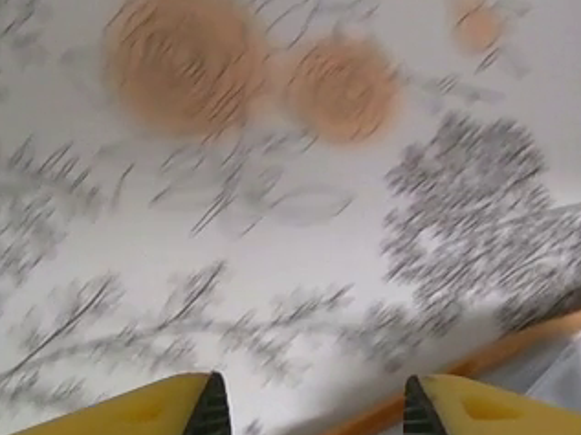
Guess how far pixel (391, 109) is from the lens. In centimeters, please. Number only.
18.8
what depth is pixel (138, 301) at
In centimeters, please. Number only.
17.7
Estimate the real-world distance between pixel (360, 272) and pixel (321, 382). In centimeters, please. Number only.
2.9
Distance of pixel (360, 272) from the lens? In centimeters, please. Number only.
18.8
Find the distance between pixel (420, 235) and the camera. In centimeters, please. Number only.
19.1
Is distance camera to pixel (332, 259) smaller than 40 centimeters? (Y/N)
Y
